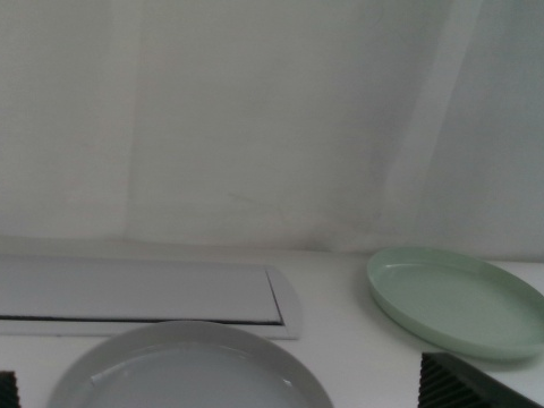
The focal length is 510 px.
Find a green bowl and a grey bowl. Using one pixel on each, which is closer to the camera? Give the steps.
Green bowl: at (461, 300), depth ≈ 51.5 cm
Grey bowl: at (181, 368), depth ≈ 37.7 cm
Depths: 37.7 < 51.5
Closer to the camera: grey bowl
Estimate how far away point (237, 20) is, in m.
0.464
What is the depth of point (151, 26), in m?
0.454
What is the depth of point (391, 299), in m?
0.504
